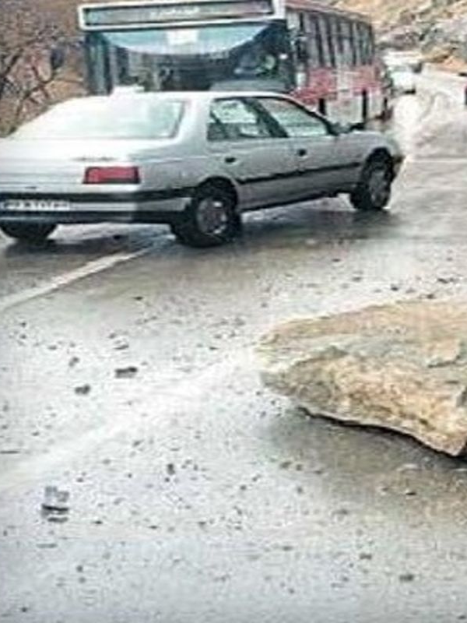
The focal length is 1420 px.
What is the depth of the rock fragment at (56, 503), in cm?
544.1
